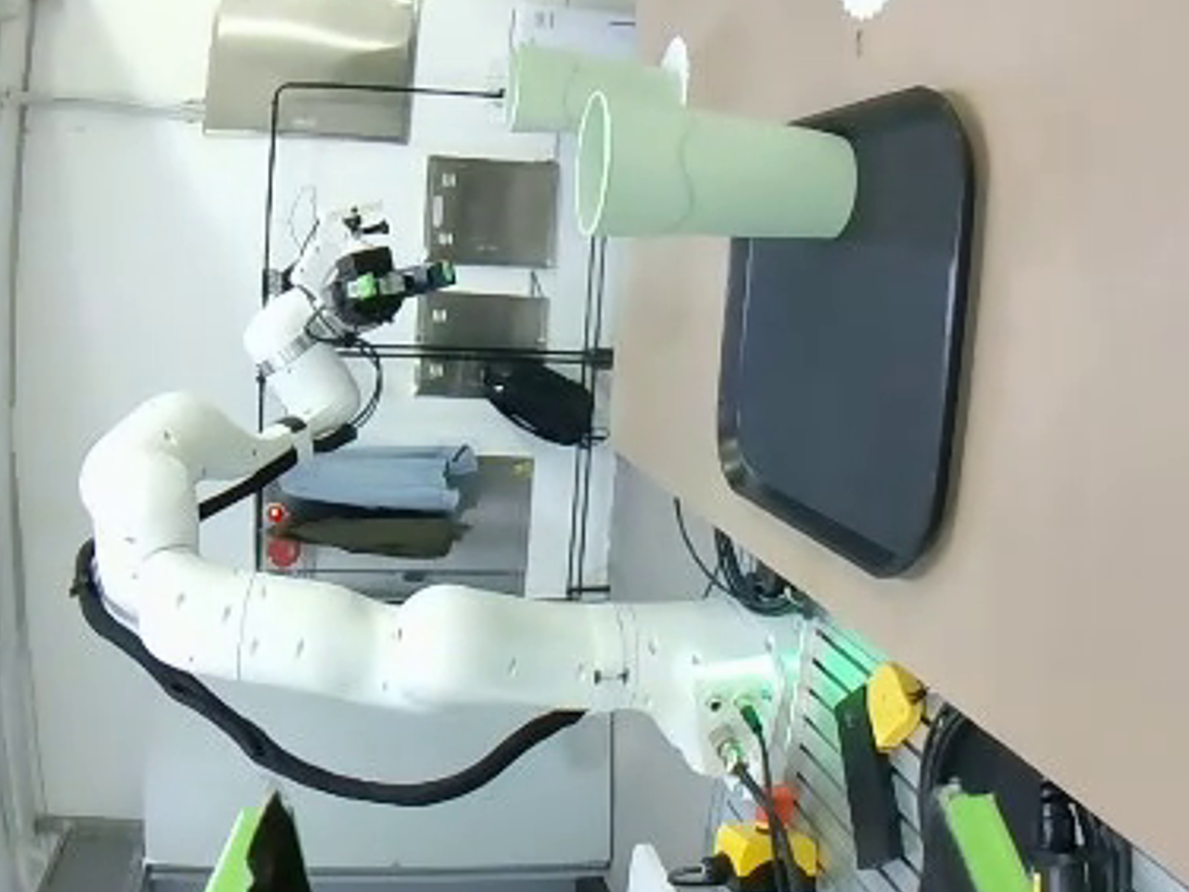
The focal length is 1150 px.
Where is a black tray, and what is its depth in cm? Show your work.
Location: (842, 368)
Edge pixels: (827, 544), (864, 103)
Apparent size = √((864 - 827)² + (544 - 103)²) = 443 px
Actual size ≈ 26.3 cm
Depth = focal length × actual size / apparent size = 1150 × 26.3 / 443 = 68.3 cm
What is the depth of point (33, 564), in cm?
426.5
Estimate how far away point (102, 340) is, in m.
4.151
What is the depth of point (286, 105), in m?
4.094
